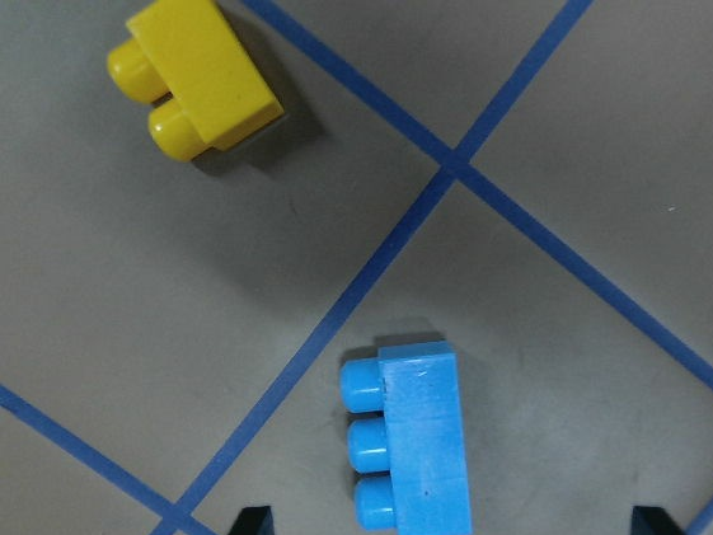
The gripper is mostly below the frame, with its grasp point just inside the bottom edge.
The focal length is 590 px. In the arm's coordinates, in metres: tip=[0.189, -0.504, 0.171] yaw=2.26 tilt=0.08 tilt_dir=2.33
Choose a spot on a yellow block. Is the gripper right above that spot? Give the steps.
Yellow block: pixel (184, 54)
Where the gripper would land: (418, 399)
Gap right in the image ≈ -0.098 m
Gap up in the image ≈ 0.159 m
Image right, in the arm's axes = (cos(yaw), sin(yaw)) = (cos(2.26), sin(2.26)) = (-0.636, 0.772)
Image up, in the arm's axes = (-sin(yaw), cos(yaw)) = (-0.772, -0.636)
Move = gap right · image right + gap up · image up = -0.098 · (-0.636, 0.772) + 0.159 · (-0.772, -0.636) = (-0.060, -0.177) m
Target = tip + move = (0.189, -0.504) + (-0.060, -0.177) = (0.129, -0.681) m
Distance to move = √((-0.060)² + (-0.177)²) = 0.187 m
Lined up (within 0.02 m)? 0.187 ≥ 0.02, so no
